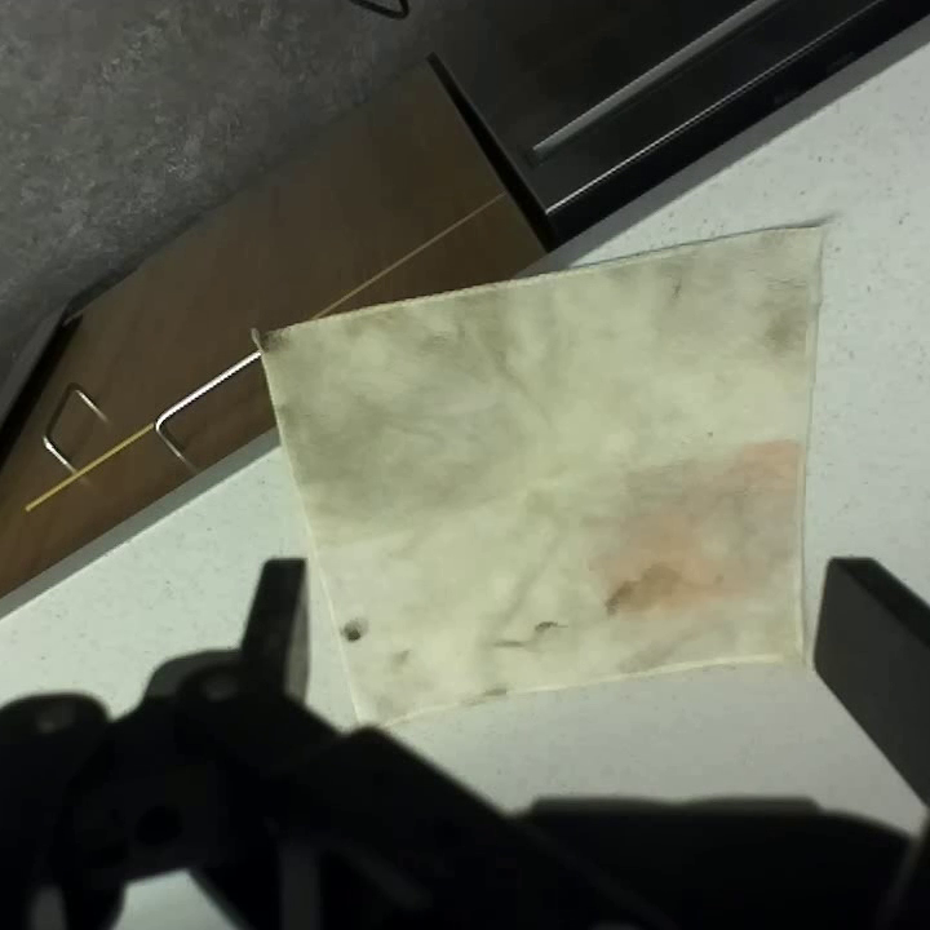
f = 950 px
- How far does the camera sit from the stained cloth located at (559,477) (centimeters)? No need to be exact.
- About 55 cm.
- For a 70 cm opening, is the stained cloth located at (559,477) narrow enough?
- Yes.
